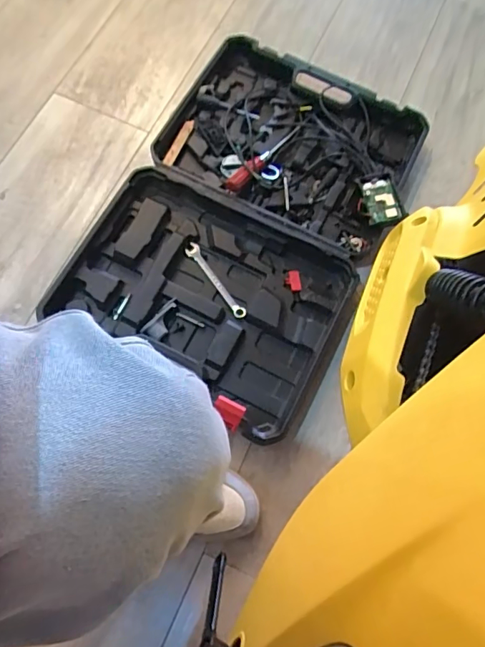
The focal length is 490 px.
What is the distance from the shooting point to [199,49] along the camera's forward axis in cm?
100.9

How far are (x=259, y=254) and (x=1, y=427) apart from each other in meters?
0.659

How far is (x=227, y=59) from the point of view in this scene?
0.929 m

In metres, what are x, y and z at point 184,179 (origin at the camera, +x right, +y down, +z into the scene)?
(-0.099, -0.244, 0.834)

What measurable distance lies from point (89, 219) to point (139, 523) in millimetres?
728

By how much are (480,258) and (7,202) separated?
2.443ft

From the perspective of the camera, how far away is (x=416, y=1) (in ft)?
3.485

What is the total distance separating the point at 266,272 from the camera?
0.822 meters

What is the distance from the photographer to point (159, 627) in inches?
25.81

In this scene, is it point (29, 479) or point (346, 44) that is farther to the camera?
point (346, 44)

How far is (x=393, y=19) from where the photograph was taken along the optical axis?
40.65 inches

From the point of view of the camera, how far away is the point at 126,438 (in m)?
0.210

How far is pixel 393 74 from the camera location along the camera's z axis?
99.2 cm

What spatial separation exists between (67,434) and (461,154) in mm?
942

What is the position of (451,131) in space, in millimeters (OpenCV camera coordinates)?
(402, -369, 944)

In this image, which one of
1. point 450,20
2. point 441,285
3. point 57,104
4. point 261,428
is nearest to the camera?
point 441,285

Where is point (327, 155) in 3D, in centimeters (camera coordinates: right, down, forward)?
(15.4, -30.1, 88.3)

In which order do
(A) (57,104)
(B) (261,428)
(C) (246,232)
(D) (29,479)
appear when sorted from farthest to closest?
(A) (57,104), (C) (246,232), (B) (261,428), (D) (29,479)

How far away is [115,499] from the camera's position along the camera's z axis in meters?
0.200

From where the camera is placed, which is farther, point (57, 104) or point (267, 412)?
point (57, 104)

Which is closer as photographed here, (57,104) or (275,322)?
(275,322)

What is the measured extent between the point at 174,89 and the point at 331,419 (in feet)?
2.279

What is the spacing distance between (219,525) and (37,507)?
0.499 metres
